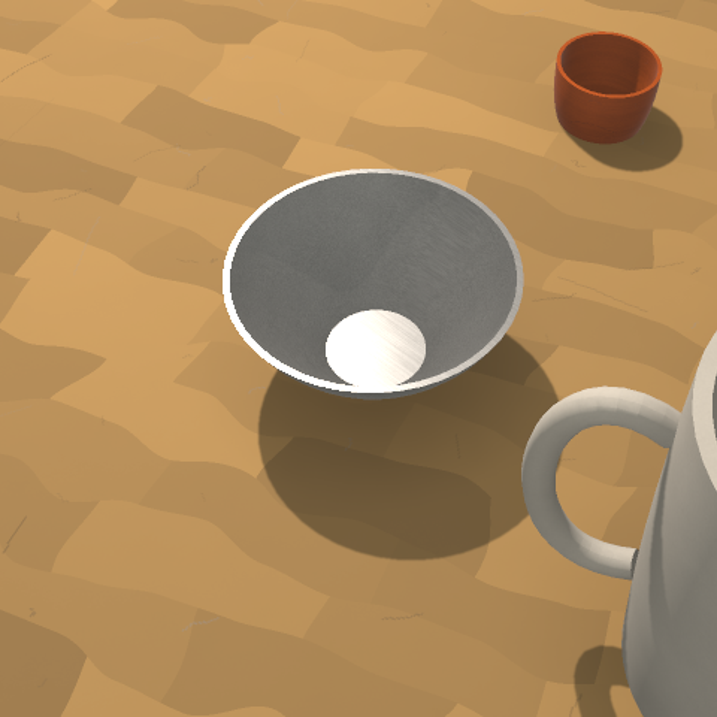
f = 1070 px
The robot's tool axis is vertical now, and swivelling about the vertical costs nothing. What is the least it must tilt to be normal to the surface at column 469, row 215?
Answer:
65°
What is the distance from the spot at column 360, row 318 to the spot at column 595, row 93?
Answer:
151 mm
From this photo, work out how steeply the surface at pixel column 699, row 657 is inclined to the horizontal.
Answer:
88°
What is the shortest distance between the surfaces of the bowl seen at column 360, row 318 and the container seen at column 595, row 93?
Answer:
102 mm
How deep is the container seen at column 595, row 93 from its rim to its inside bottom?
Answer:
27 mm
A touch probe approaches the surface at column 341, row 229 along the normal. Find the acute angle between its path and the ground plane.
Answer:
35°
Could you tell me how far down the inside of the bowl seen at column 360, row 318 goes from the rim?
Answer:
45 mm
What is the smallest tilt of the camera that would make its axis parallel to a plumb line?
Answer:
38°
